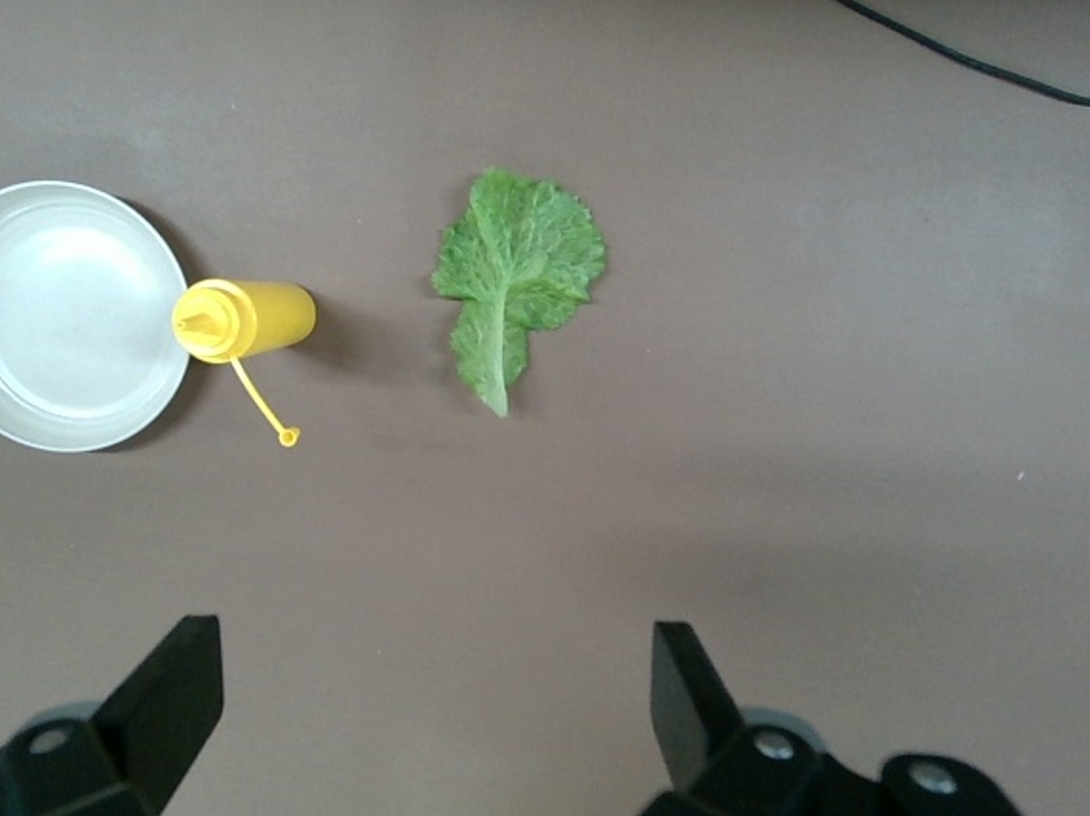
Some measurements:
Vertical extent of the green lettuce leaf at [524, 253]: 2.5 centimeters
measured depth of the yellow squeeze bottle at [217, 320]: 40.5 centimeters
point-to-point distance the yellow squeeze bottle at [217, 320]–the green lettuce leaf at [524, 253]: 22.1 centimeters
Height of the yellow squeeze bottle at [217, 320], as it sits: 15.5 centimeters
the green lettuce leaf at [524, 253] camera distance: 52.9 centimeters
